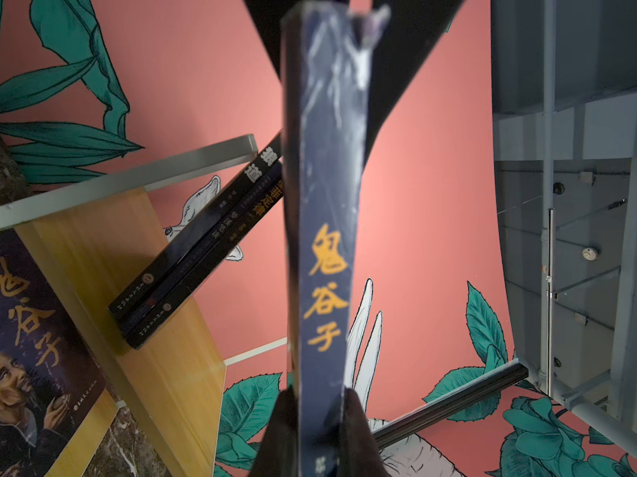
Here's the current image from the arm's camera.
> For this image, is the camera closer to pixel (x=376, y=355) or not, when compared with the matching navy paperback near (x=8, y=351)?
no
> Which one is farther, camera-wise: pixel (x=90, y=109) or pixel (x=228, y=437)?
pixel (x=228, y=437)
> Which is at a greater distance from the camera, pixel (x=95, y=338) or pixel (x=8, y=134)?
pixel (x=8, y=134)
